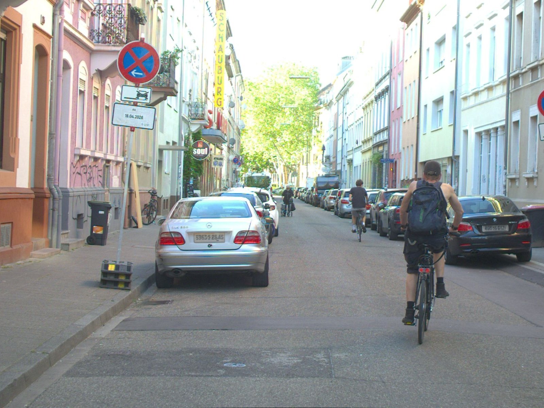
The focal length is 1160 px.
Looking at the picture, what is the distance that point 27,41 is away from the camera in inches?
747

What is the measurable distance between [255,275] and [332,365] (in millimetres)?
7836

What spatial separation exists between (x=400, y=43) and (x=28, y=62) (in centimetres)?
6047

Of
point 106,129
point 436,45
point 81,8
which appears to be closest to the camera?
point 81,8

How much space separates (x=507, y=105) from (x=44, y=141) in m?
22.7

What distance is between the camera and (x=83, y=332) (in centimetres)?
1128

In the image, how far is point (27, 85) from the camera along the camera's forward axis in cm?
1902

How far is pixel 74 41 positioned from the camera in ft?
73.5

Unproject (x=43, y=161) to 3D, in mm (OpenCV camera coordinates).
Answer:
(-4212, -781, 21483)

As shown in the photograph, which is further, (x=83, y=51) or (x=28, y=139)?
(x=83, y=51)

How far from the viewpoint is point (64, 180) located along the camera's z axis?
22113 millimetres

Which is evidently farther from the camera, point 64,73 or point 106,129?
point 106,129

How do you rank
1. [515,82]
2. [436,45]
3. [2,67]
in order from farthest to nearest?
[436,45] → [515,82] → [2,67]

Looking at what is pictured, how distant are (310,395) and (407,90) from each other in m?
63.9

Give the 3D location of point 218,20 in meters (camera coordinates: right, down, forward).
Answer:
(-3.22, -10.96, 70.10)

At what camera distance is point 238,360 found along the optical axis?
33.5ft

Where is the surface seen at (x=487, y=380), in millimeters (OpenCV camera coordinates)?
(1724, 1401, 9305)

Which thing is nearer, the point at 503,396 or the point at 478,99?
the point at 503,396

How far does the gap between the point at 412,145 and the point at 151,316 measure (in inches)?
2107

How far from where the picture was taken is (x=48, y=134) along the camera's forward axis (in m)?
21.5

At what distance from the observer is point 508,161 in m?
39.8

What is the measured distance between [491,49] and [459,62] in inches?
236

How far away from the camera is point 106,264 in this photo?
19.6m
